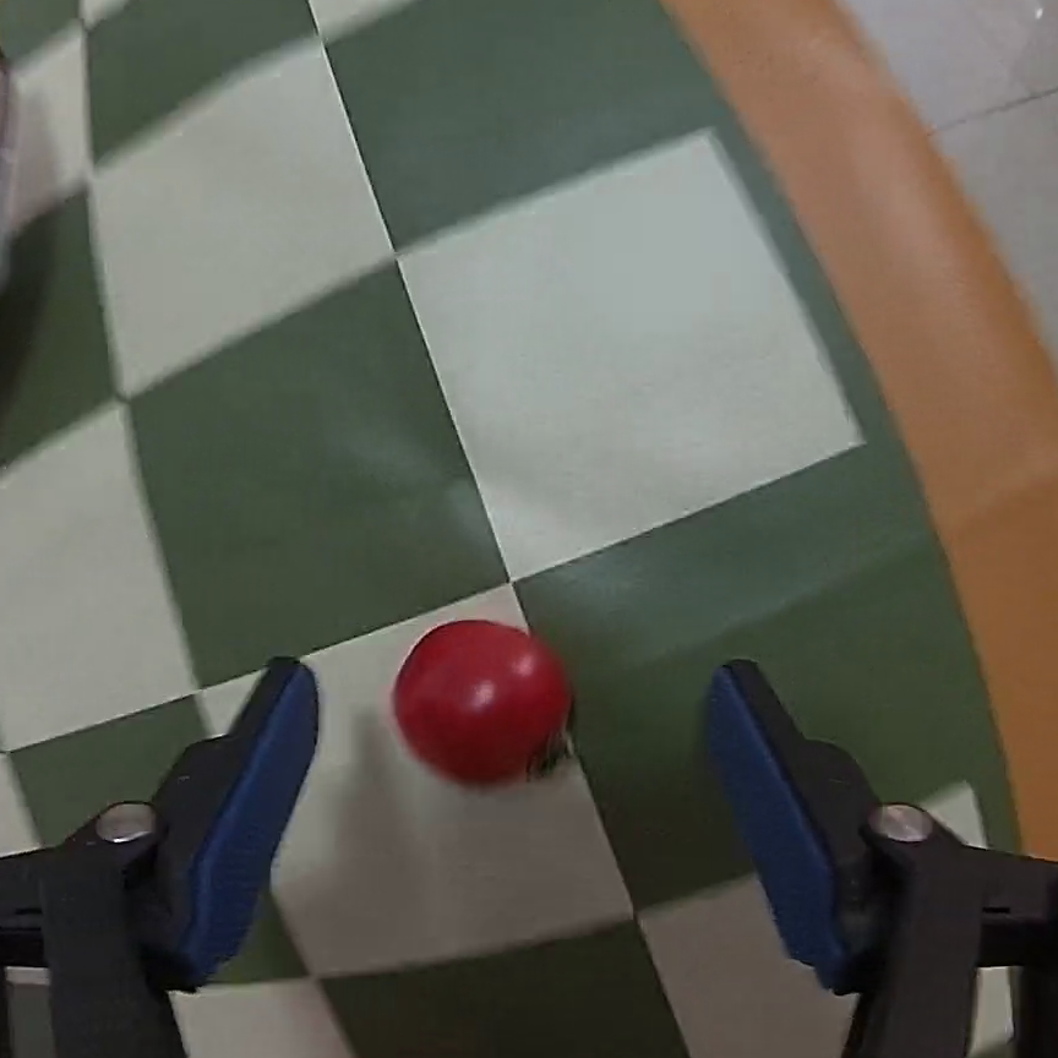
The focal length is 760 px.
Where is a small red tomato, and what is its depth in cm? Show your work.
Pixel: (478, 693)
Edge pixels: (413, 649), (547, 750)
Apparent size = √((547 − 413)² + (750 − 649)²) = 168 px
Physical size ≈ 3.1 cm
Distance from the camera = focal length × physical size ÷ apparent size = 760 × 3.1 ÷ 168 = 14.0 cm
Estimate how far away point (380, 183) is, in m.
0.17
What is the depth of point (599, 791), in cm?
14.4
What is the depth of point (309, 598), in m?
0.16
